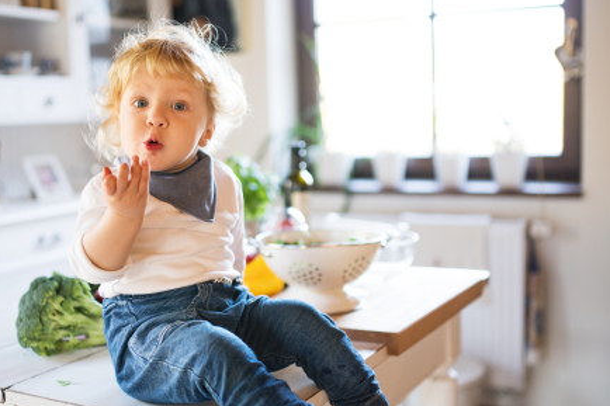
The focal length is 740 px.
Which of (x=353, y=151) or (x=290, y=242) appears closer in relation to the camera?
(x=290, y=242)

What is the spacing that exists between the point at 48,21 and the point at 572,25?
1.91 m

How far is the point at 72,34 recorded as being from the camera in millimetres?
2781

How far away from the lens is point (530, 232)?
106 inches

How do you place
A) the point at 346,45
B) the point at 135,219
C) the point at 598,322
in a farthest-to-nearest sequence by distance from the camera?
1. the point at 346,45
2. the point at 598,322
3. the point at 135,219

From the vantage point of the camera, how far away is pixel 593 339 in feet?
8.87

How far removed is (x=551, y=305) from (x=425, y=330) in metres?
1.64

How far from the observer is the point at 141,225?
0.94m

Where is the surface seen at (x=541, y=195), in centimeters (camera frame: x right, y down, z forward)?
(84, -2, 272)

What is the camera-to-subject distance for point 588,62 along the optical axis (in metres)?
2.59

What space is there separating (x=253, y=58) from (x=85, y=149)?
0.87m

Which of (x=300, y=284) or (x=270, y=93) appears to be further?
(x=270, y=93)

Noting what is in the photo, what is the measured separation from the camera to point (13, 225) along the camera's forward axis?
8.03 feet

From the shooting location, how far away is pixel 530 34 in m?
2.81

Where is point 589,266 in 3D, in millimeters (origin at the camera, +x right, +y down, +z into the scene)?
(995, 222, 2673)

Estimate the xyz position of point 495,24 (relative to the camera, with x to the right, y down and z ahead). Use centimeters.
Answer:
(72, -67, 287)

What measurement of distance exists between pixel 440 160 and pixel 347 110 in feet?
1.59

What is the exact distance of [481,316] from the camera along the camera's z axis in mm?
2731

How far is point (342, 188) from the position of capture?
121 inches

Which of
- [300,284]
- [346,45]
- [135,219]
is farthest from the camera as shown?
[346,45]

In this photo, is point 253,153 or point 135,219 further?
point 253,153

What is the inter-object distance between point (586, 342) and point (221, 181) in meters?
2.02

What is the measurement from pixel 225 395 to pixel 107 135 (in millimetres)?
520
